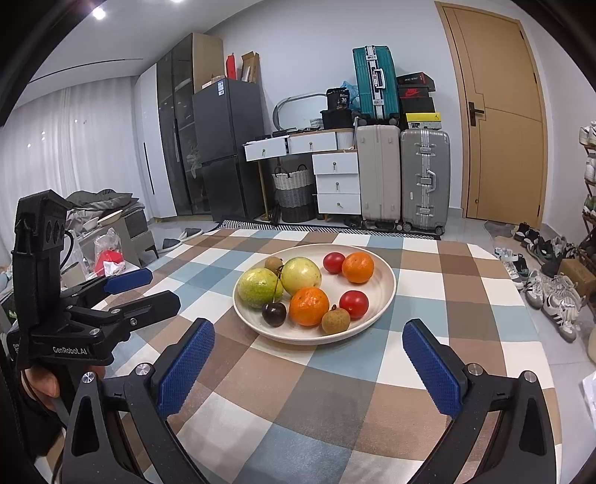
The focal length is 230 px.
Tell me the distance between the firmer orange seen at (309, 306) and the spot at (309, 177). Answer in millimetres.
Approx. 1759 millimetres
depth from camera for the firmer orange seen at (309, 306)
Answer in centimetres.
Approx. 21.9 centimetres
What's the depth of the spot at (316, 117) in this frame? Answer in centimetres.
Approx. 180.1 centimetres
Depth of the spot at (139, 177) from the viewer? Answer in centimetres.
Approx. 257.8 centimetres
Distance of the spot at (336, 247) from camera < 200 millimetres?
No
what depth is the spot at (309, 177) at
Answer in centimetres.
Approx. 182.5 centimetres
